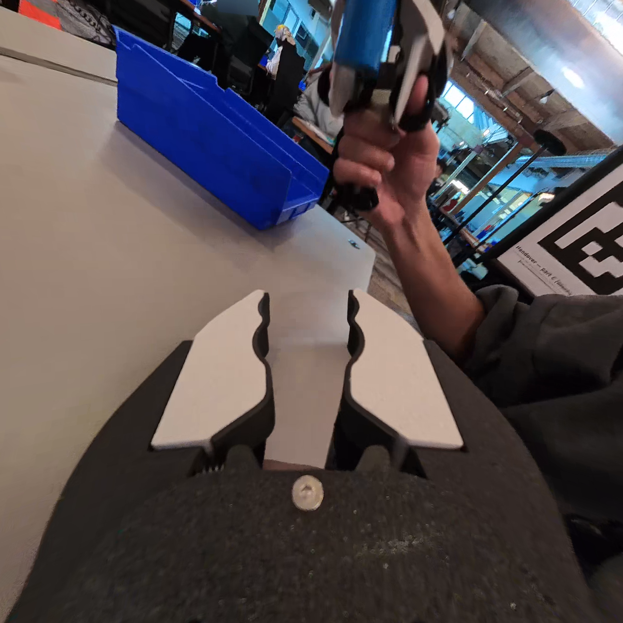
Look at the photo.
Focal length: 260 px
the depth at the counter at [67, 236]?
21.2 cm

Check if the dark grey sleeve at [539, 354] is closer to camera than the blue bin at [209, 135]. Return a boolean.
True

Straight-line distance, the counter at [67, 236] to the dark grey sleeve at [539, 354]?
46.9 cm

Is point [24, 80] at less than 20 cm from the camera? Return a boolean.
False

In terms of distance from the camera, does point [89, 447] exceed point [535, 31]? Return a boolean.
False

Distance between the blue bin at [209, 135] and point [535, 31] please
443.9 cm

Looking at this photo, is point [567, 219] farther from the camera than point [316, 288]? Return a boolean.
True

Is it the case that point [236, 35] is closer to the camera than point [309, 158]? Return a boolean.
False

